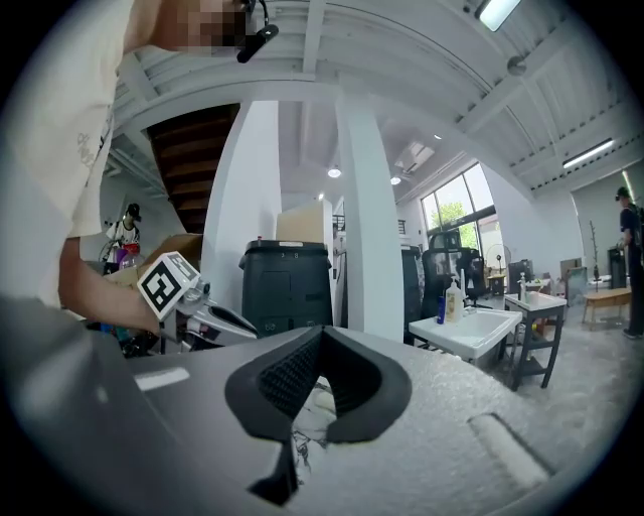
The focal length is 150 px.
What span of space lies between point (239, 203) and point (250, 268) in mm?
592

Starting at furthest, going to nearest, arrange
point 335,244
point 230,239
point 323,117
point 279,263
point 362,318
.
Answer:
point 323,117
point 335,244
point 230,239
point 279,263
point 362,318

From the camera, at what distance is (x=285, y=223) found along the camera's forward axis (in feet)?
7.84

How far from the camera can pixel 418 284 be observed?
1036 mm

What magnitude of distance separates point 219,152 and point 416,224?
22.017ft

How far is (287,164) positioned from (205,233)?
220.31 inches

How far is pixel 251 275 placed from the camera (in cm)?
81.3

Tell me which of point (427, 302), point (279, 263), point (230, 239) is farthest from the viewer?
point (427, 302)

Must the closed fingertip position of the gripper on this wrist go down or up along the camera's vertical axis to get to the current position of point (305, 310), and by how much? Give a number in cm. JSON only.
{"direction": "down", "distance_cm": 27.3}

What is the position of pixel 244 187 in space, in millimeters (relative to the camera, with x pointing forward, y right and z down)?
(1128, -650, -548)

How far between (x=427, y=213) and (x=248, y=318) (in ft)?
23.22

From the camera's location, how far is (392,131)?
141.73 inches

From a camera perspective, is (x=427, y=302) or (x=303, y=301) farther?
(x=427, y=302)

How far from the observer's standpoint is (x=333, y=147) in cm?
467.3

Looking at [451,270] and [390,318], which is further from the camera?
[451,270]

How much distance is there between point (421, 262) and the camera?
1.19 metres

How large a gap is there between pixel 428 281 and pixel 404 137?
4948mm

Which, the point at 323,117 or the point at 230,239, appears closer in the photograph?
the point at 230,239

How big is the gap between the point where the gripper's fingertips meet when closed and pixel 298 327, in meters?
0.80

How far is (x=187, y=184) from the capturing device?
160.0 cm

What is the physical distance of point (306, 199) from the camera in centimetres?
616.1

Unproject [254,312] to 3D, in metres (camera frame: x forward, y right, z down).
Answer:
(0.772, -0.378, 0.326)

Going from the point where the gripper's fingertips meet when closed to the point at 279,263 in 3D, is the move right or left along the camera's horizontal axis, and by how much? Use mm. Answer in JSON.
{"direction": "left", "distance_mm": 236}

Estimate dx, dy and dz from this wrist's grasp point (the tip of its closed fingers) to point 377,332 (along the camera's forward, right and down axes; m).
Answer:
(0.501, 0.251, 0.291)

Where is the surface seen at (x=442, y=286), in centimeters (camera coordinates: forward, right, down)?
(105.5, 98.8, 27.0)

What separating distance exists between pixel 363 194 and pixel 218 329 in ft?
2.40

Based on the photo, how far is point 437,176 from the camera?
451.7 cm
